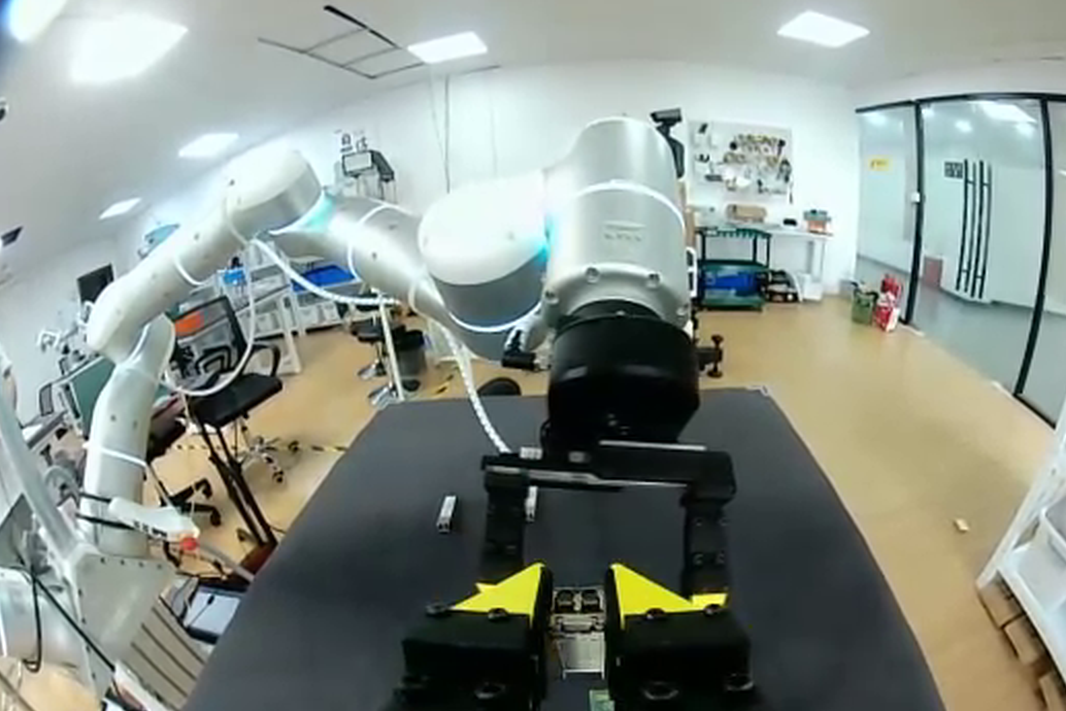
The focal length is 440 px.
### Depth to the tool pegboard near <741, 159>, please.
Approximately 342.8 centimetres.

